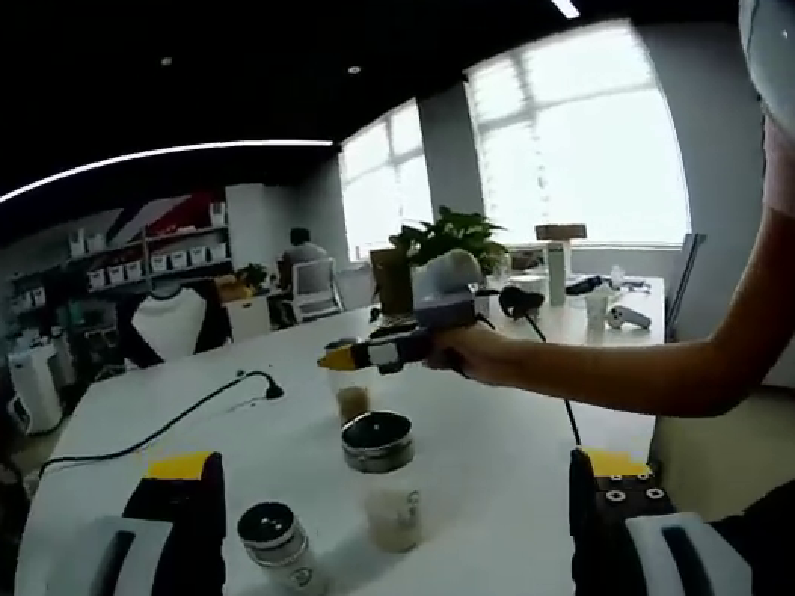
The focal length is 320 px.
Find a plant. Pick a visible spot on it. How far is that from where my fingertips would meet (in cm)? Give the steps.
Where the fingertips would meet: at (393, 437), depth ≈ 12.4 cm
Plant: at (468, 231), depth ≈ 99.8 cm
Ahead = object depth - fingertip depth = 99.8 - 12.4 = 87.4 cm
Right of the fingertips ≈ 22.8 cm
Down from the fingertips ≈ -32.3 cm
Total distance = √(ahead² + right² + down²) = √(87.4² + 22.8² + (-32.3)²) = 95.9 cm
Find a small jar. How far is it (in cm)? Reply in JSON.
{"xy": [377, 439], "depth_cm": 20.9}
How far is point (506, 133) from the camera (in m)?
2.28
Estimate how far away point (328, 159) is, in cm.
433.6
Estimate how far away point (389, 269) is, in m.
1.17
